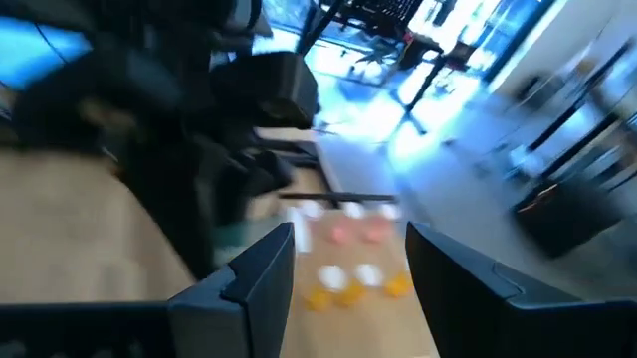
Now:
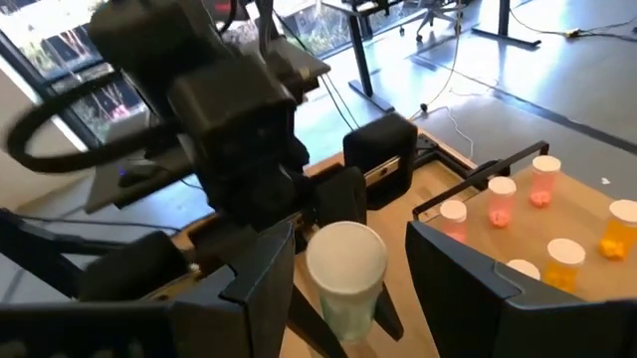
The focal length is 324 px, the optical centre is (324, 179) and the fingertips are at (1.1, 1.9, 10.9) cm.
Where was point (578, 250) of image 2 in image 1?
[378, 277]
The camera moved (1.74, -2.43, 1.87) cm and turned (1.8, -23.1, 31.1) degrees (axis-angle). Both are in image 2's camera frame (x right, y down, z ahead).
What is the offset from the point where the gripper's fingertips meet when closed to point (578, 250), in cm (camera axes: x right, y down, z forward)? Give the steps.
Match in image 1: (378, 277)
Lens distortion: small
Without the rotation = (378, 277) rotated by (-1.8, 23.1, -31.1) degrees = (585, 218)
Parallax in y = 218 - 250 = -32 px
Pixels from centre = 218 - 179 = 39 px
Depth = (focal length * move down - pixels from centre * move ahead) / parallax = (324 * (-2.43) - 39 * 1.87) / (-32) = (-787.32 - 72.93) / (-32) = -860.25 / (-32) = 26.9 cm
Right of the camera: about 21.4 cm
Down from the camera: about 6.0 cm
Offset = (right, down, depth) - fingertips = (21.4, 6.0, 26.9) - (1.1, 1.9, 10.9) = (20.3, 4.1, 16.0) cm
Between the fingers? no
